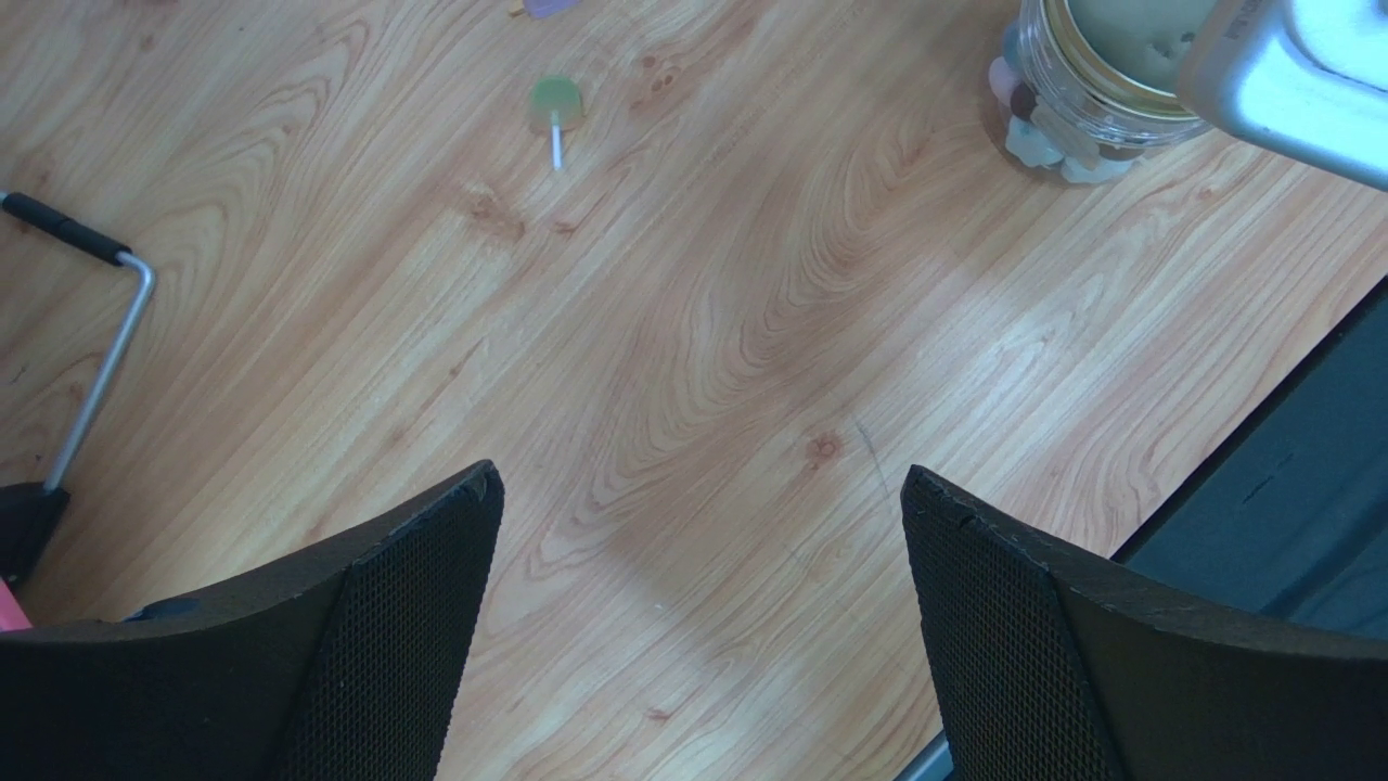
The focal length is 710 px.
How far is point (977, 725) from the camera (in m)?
0.108
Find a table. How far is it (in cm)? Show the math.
Pixel: (734, 327)
Opposite edges: (114, 390), (1269, 390)
Span in pixels = 1269 - 114 = 1155 px
Actual span: about 49.1 cm
Depth = focal length * actual span / span in pixels = 710 * 49.1 / 1155 = 30.2 cm
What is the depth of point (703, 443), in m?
0.295
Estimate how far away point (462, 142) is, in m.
0.300
